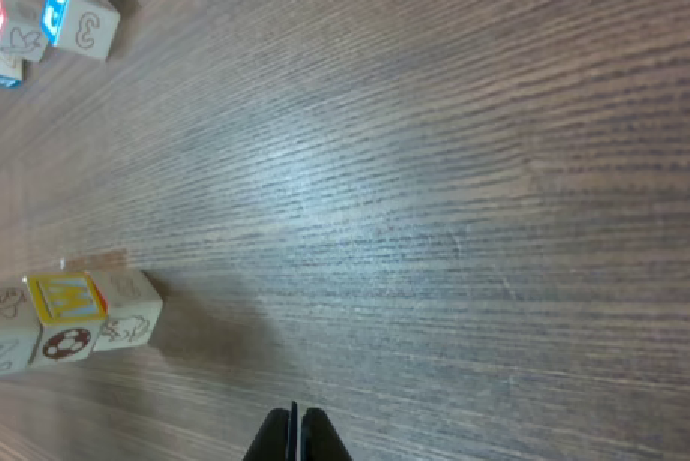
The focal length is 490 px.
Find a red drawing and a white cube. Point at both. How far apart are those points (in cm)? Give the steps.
Red drawing: at (8, 298), depth ≈ 20.2 cm
White cube: at (81, 20), depth ≈ 26.7 cm
Offset across the image ≈ 14.7 cm
Depth offset = 26.7 - 20.2 = 6.5 cm
Straight-line distance = sqrt(offset across the image^2 + depth offset^2) = sqrt(14.7^2 + 6.5^2) = 16.1 cm
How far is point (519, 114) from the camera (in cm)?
13.2
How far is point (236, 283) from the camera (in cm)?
21.0
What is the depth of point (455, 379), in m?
0.144
